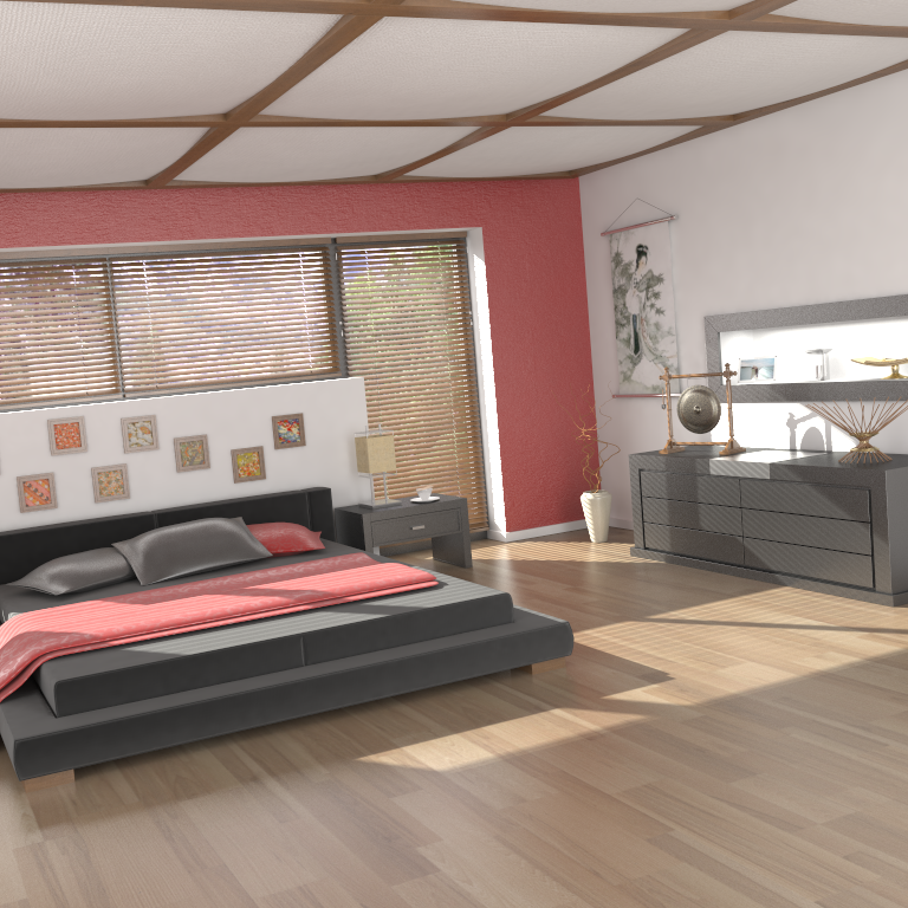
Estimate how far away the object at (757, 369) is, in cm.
606.2
